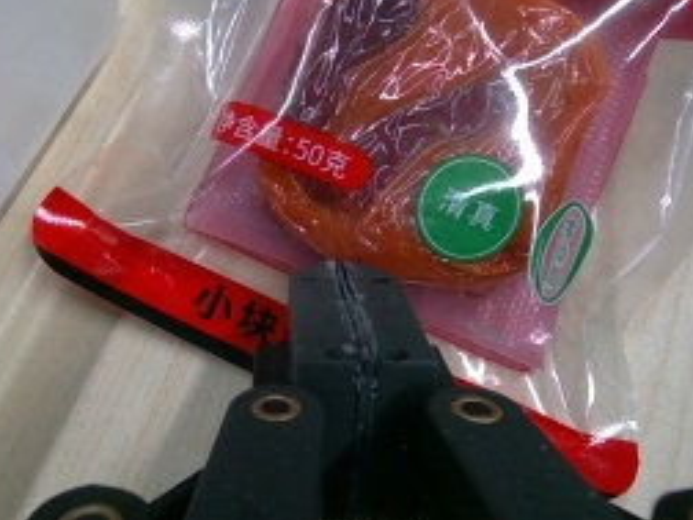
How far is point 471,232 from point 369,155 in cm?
2.3

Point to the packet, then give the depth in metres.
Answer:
(433, 122), 0.115 metres

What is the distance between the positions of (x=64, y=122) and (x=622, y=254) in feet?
0.408

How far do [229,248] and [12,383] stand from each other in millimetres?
47

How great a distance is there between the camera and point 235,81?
12.6 centimetres

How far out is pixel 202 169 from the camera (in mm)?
122

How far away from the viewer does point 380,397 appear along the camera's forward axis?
0.232 ft

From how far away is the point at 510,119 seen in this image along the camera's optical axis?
4.56 inches

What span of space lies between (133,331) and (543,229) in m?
0.079

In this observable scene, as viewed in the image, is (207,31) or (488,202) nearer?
(488,202)

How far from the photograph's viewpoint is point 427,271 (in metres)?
0.102

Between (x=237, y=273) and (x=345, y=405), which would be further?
(x=237, y=273)

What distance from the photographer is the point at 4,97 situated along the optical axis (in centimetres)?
9.4

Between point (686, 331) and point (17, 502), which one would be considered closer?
point (17, 502)

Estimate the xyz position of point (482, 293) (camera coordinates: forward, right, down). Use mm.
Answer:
(110, 24, 6)

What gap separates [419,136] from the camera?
0.114 metres

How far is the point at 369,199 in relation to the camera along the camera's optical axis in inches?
4.07

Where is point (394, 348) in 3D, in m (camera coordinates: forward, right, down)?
(0.074, 0.006, 0.011)
